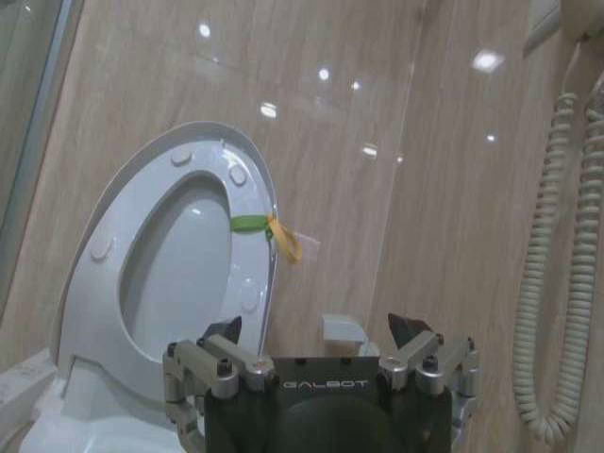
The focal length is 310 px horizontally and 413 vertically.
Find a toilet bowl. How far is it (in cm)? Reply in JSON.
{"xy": [162, 269], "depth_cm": 64.1}
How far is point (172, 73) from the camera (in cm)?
95.9
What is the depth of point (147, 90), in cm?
94.8
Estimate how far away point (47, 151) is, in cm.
89.6
